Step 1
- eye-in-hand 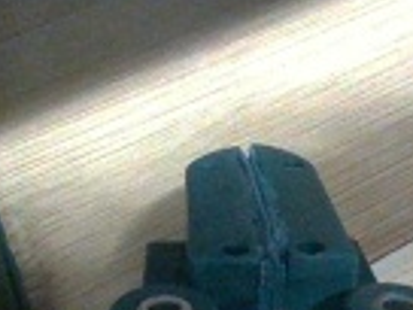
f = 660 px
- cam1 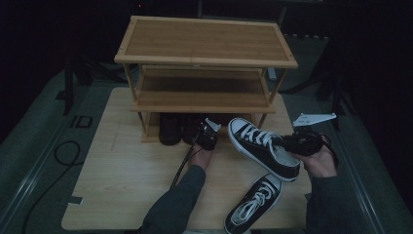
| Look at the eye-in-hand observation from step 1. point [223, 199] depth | 0.087 meters |
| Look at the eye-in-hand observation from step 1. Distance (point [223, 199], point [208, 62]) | 0.058 meters |
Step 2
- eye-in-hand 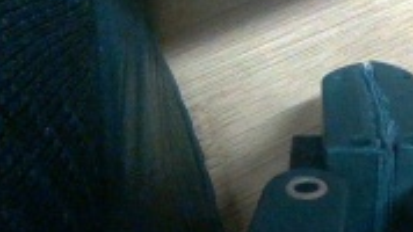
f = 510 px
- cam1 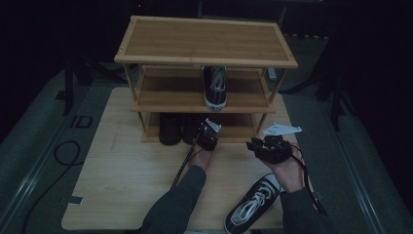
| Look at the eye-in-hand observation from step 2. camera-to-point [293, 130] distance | 0.116 meters |
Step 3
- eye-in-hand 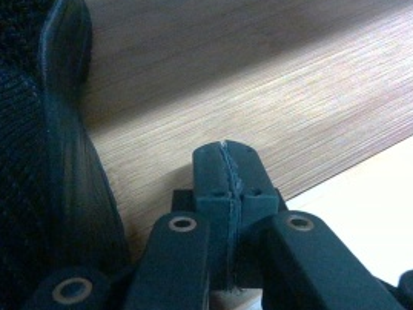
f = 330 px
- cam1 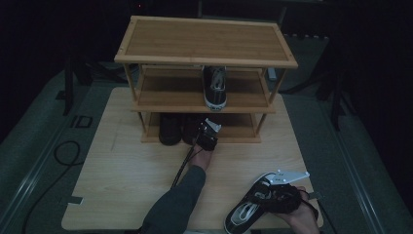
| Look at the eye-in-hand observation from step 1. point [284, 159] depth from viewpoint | 0.096 meters |
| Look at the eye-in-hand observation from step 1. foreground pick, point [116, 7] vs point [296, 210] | point [296, 210] |
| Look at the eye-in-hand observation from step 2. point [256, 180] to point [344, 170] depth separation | 0.040 meters |
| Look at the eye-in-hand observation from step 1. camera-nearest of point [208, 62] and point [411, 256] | point [411, 256] |
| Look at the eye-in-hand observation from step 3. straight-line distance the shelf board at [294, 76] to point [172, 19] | 0.070 meters |
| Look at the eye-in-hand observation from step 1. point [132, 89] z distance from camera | 0.135 meters |
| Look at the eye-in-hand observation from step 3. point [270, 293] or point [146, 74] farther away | point [146, 74] |
